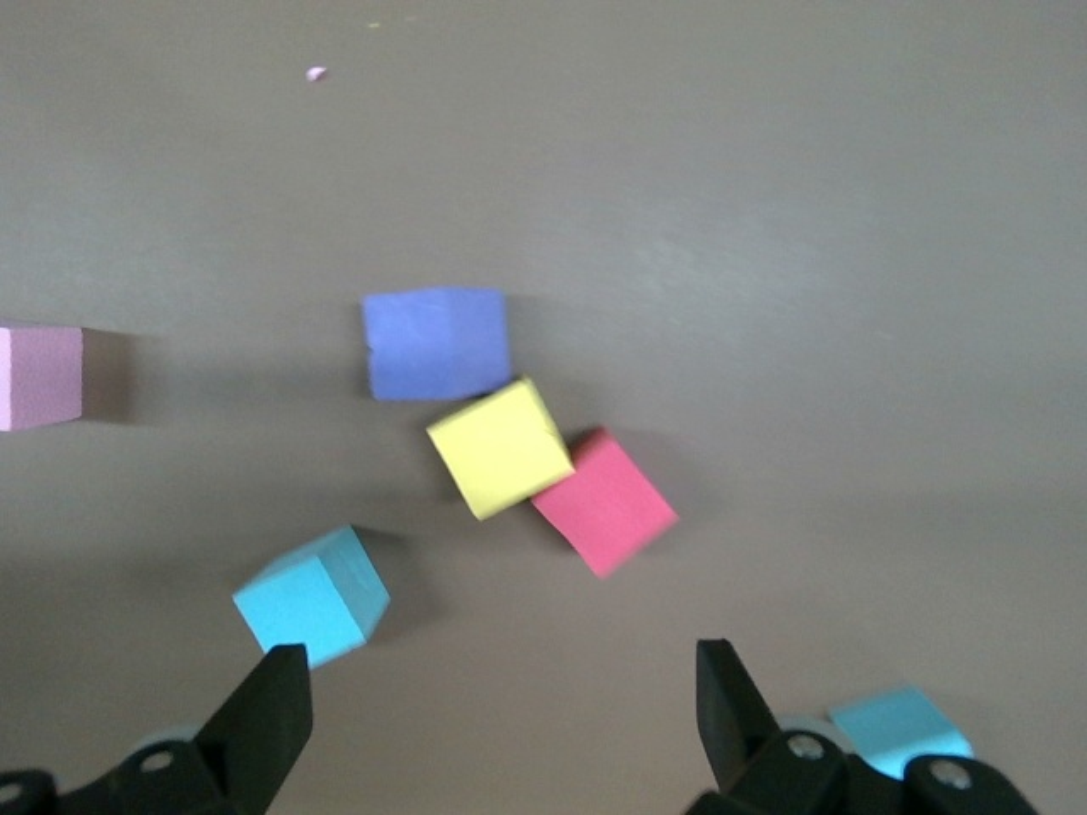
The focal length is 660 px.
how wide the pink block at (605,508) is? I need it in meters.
Maybe 0.058 m.

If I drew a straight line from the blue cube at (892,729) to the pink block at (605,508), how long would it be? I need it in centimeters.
Estimated: 24.8 cm.

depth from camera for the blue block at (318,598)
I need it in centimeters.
38.0 cm, roughly.

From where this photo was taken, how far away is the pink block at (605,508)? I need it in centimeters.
Close to 38.3 cm.

